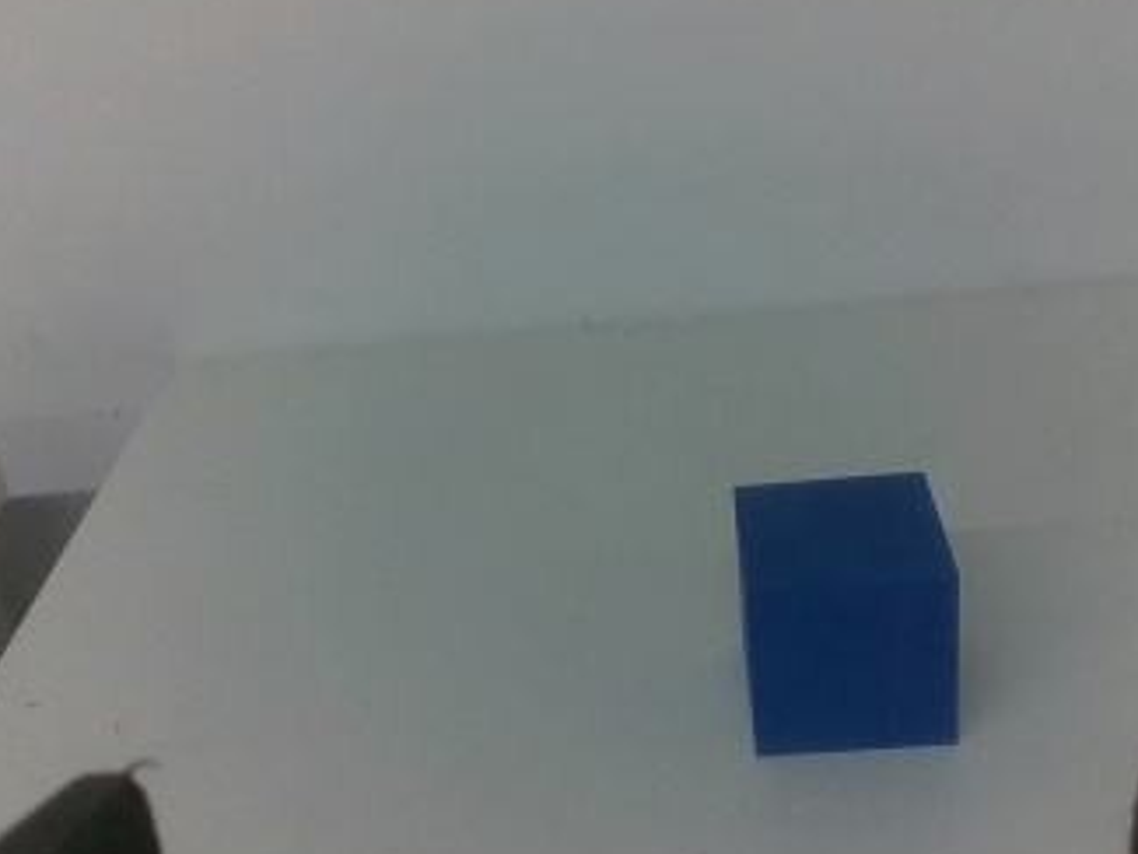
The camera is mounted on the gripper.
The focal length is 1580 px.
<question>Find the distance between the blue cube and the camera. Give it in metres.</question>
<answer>0.383</answer>
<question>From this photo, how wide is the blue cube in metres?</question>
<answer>0.050</answer>
